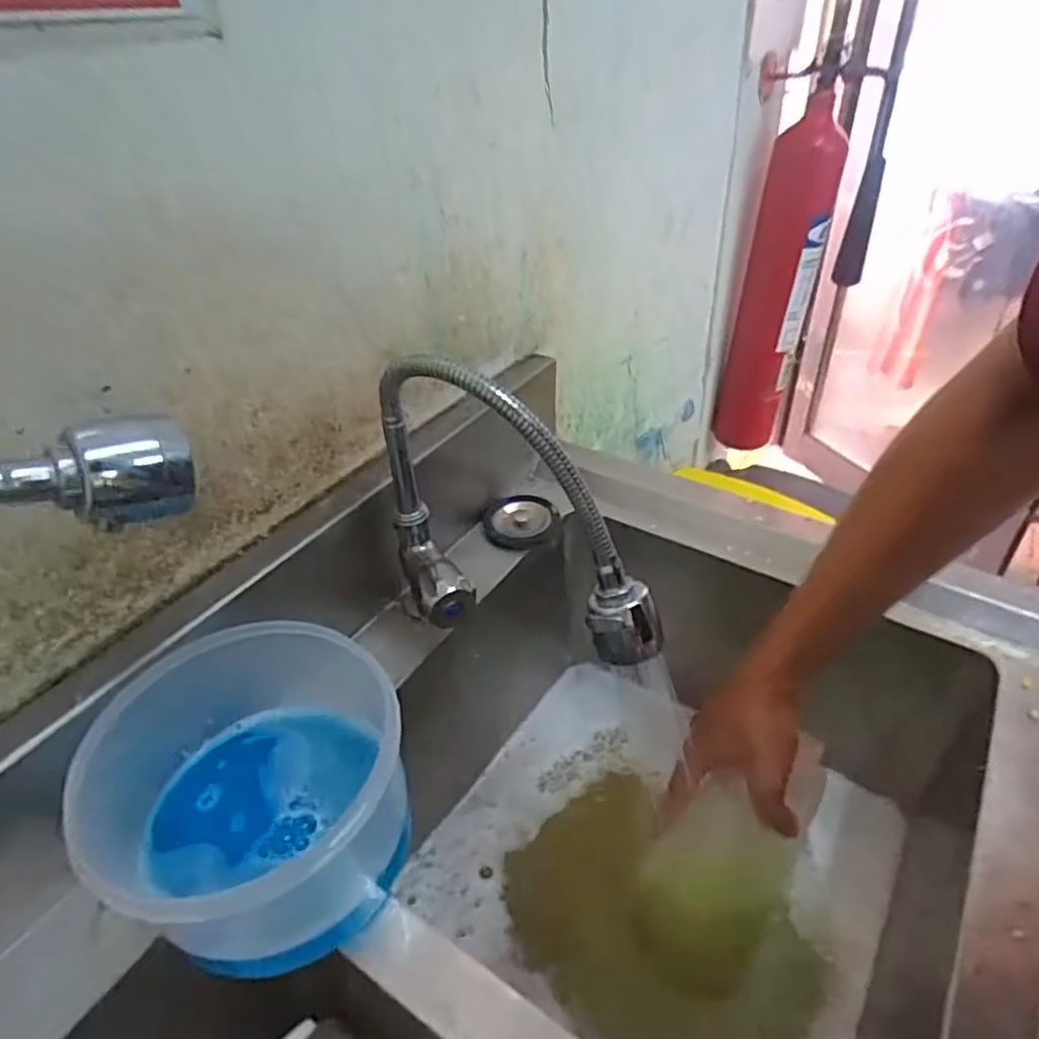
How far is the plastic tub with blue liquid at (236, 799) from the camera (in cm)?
43.2
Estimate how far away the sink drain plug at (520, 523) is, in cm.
69.3
